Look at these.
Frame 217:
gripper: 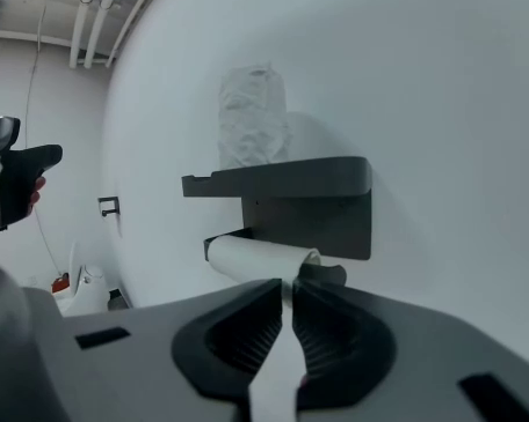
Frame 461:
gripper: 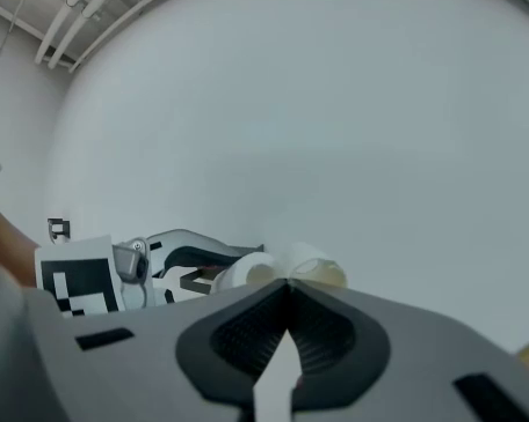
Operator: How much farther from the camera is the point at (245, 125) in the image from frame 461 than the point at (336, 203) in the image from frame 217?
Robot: 20.9 cm
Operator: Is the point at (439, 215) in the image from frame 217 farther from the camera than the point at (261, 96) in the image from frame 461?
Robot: no
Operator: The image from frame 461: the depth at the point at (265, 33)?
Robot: 36.8 cm
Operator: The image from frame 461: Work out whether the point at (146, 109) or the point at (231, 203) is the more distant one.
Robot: the point at (146, 109)
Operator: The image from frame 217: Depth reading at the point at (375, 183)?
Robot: 14.3 cm
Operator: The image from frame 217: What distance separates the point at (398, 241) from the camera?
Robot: 13.8 cm
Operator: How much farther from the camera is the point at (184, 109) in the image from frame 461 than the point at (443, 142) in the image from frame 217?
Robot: 33.7 cm
